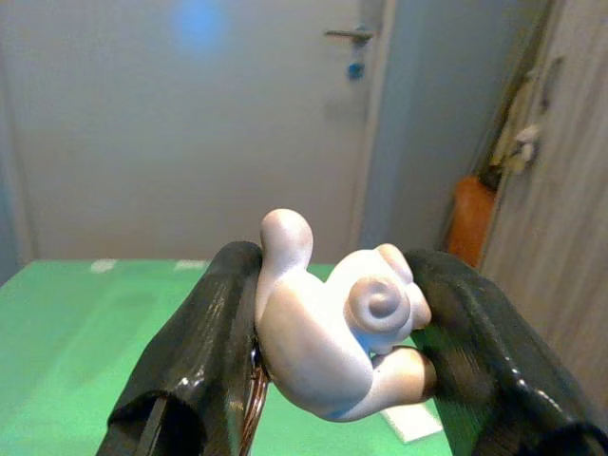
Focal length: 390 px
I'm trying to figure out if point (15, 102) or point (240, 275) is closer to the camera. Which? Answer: point (240, 275)
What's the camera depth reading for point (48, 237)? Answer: approx. 0.985 m
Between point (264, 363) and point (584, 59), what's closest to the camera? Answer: point (264, 363)
